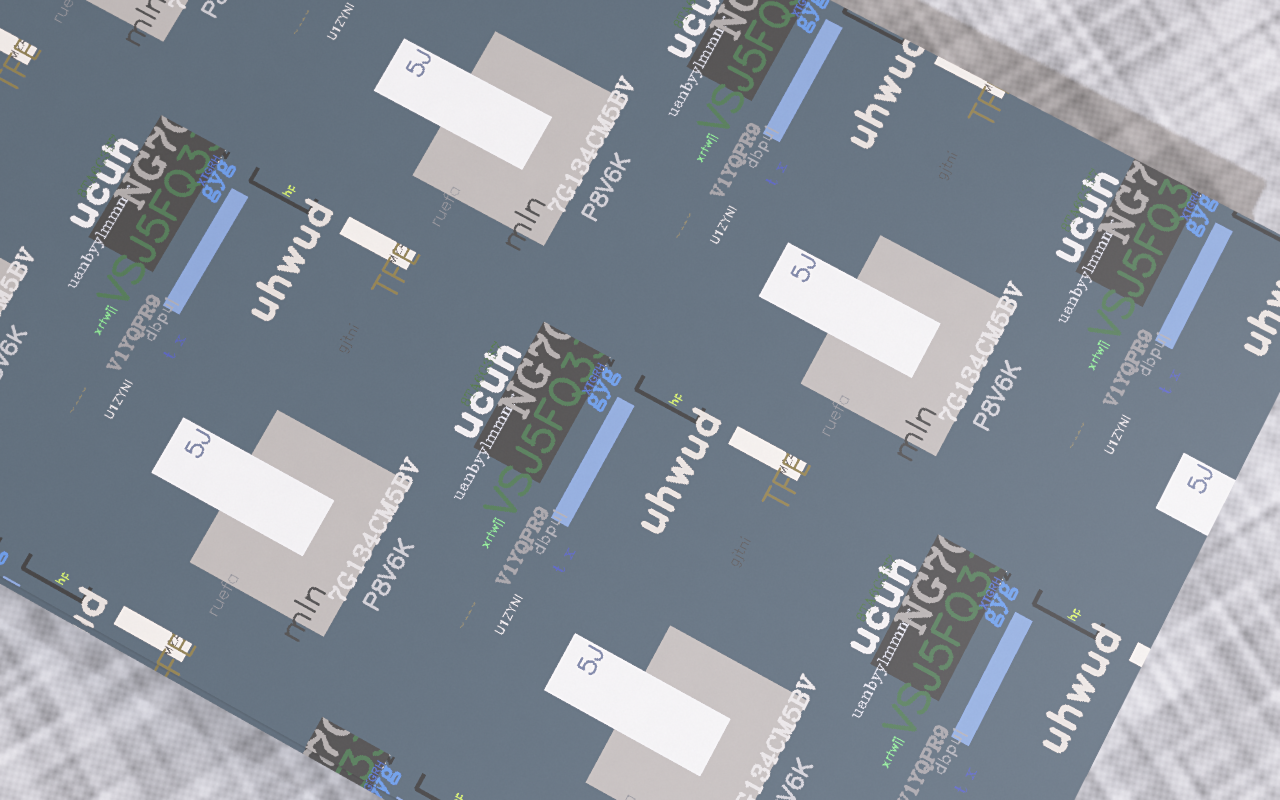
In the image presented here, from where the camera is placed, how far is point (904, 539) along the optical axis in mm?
237

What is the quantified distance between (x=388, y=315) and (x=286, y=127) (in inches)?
1.14

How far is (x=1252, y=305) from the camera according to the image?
241mm

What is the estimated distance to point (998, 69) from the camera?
0.268 metres

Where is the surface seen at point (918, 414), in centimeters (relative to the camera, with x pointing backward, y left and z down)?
(-23.9, -3.6, 0.2)

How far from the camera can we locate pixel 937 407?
239 mm

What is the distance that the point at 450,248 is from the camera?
24.2 cm

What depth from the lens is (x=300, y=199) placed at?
243mm

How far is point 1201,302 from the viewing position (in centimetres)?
24.1

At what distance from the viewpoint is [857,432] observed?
9.40 inches

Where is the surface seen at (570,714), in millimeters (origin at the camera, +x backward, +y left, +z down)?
(-234, 9, 40)

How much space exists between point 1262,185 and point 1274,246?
27mm

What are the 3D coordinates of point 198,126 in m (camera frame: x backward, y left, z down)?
(-0.244, 0.059, -0.036)

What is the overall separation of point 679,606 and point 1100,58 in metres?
0.104

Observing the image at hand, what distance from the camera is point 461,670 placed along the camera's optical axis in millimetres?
235

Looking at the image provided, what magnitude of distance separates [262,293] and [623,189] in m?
0.050

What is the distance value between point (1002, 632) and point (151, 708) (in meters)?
0.117
